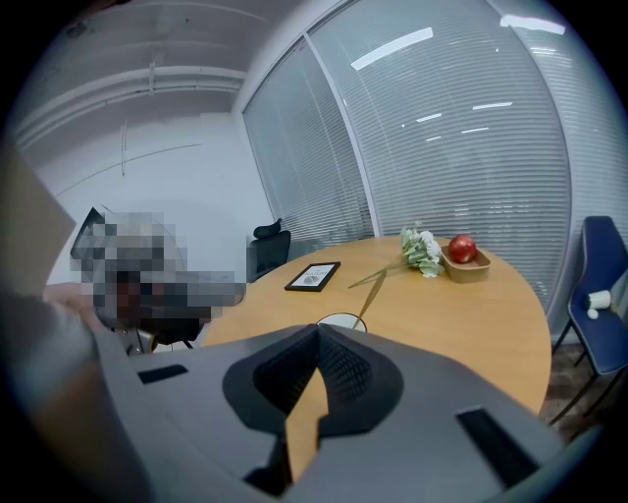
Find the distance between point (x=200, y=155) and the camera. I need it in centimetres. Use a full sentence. Seen from the camera, point (x=200, y=155) lies at a depth of 115 cm.
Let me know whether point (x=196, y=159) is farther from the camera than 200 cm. No
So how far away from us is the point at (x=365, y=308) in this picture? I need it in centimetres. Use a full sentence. The z-distance from the camera to the point at (x=365, y=308) is 33 cm.
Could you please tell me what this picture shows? A gripper is held over a round wooden table with a black picture frame, white flowers and a red fruit in a small container on it.
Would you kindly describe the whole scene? This is a fisheye view of a room with white walls and large glass panels with blinds, with a gripper in the foreground. On a wooden table are a black frame, a white round dish, a bunch of white flowers with long stems, and a tan container holding a red fruit. A dark blue chair with a white object on its seat stands to the right, and a pixelated area covers part of the left side.
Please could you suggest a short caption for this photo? Gripper over a wooden table
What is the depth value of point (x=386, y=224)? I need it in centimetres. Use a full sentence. From the look of it, point (x=386, y=224) is 80 cm from the camera.
